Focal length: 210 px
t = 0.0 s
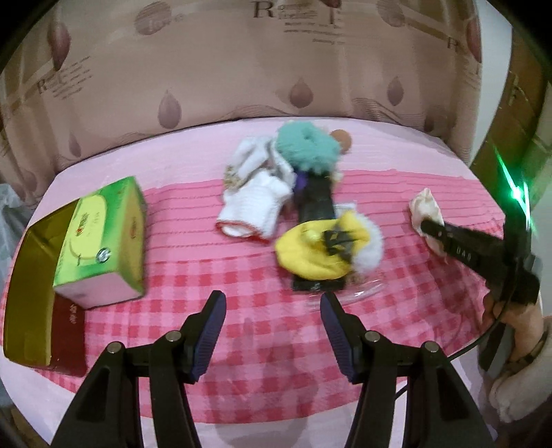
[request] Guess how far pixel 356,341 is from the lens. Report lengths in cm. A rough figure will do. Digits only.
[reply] 7
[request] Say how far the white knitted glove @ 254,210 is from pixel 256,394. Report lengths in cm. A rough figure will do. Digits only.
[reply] 17
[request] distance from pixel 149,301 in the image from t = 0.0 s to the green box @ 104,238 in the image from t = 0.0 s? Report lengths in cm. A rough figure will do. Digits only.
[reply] 8
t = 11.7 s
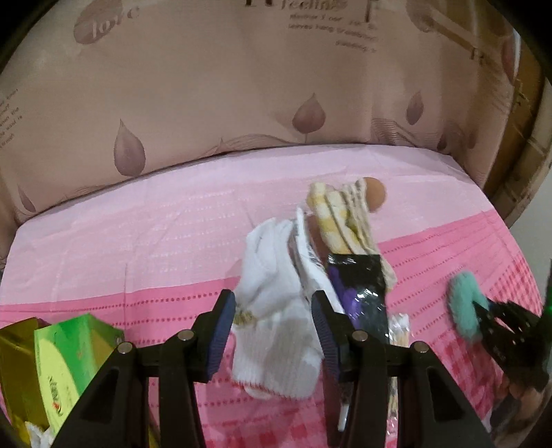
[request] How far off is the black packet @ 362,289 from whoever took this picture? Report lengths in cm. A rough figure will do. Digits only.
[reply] 15
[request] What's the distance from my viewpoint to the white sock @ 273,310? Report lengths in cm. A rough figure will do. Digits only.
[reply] 14
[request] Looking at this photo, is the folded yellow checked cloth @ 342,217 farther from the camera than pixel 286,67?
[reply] nope
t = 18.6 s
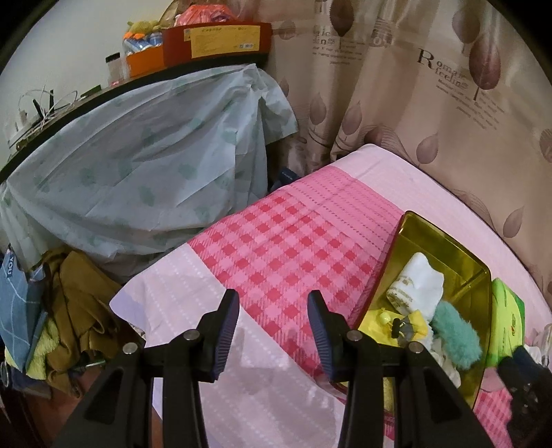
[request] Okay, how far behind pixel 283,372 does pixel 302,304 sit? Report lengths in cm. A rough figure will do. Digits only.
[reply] 5
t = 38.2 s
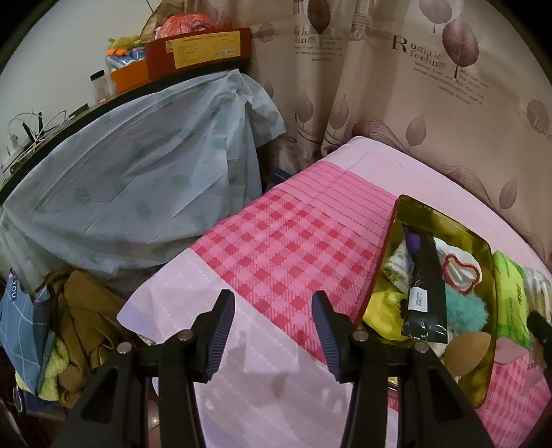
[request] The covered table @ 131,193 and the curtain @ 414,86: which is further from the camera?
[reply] covered table
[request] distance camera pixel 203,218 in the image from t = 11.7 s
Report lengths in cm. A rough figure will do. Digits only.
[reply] 24
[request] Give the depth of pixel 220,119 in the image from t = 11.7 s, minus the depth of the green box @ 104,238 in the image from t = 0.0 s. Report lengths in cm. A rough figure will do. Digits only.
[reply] 12
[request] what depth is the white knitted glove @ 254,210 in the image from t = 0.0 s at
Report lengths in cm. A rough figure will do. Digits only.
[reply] 21
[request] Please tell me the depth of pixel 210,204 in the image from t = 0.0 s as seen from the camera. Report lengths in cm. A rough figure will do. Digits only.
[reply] 26
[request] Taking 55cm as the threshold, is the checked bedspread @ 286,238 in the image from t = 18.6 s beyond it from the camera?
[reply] nope
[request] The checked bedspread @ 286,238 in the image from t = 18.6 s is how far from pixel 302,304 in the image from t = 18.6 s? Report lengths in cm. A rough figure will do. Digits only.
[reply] 9
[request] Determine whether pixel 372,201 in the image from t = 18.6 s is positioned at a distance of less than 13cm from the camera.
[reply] nope
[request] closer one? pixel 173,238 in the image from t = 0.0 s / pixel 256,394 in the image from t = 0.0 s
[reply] pixel 256,394 in the image from t = 0.0 s
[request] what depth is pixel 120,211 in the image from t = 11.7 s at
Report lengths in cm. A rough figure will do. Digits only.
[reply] 25
